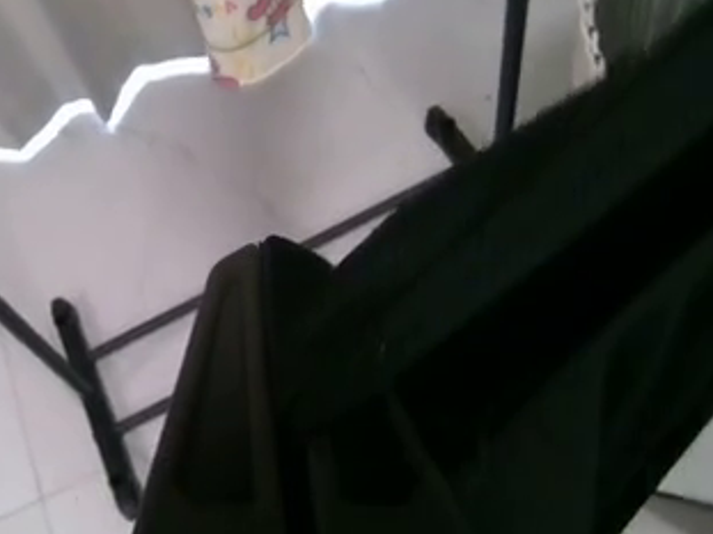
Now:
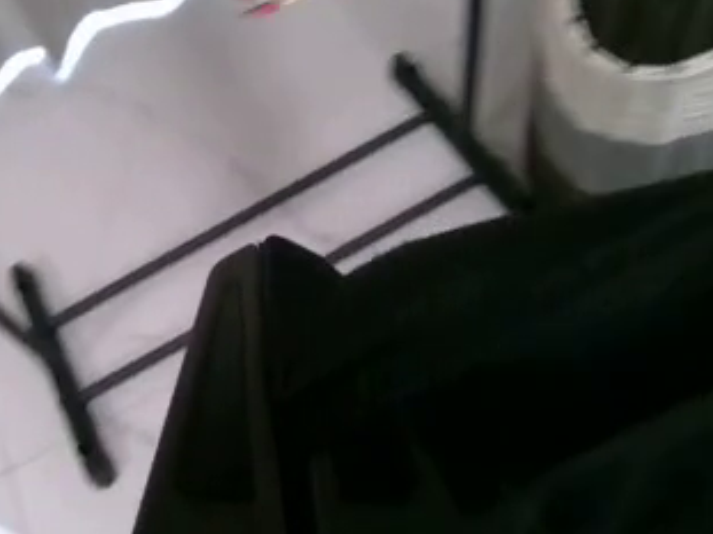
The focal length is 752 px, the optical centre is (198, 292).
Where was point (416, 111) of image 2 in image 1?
[451, 162]
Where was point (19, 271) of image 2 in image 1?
[58, 306]
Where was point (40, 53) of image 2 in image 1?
[89, 104]
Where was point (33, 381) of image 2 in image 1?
[69, 413]
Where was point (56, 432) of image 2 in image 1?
[90, 462]
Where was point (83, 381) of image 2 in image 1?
[119, 414]
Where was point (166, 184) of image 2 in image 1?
[204, 229]
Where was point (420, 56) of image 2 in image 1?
[458, 110]
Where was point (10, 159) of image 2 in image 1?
[55, 200]
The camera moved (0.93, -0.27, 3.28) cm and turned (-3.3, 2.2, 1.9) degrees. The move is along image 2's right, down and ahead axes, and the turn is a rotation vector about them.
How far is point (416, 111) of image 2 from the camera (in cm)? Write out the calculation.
Same point in image 1: (451, 162)
Lens distortion: small
With the camera's turn undone = (451, 162) rotated by (3.3, -2.2, -1.9) degrees = (417, 111)
Shift in x = 417 - 416 = 1 px, too small to triangulate
Depth by eye ≈ 119.8 cm
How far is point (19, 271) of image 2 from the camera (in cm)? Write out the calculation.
Same point in image 1: (58, 306)
Lens distortion: small
With the camera's turn undone = (58, 306) rotated by (3.3, -2.2, -1.9) degrees = (28, 268)
Shift in x = 28 - 19 = 9 px, too small to triangulate
Depth by eye ≈ 121.3 cm
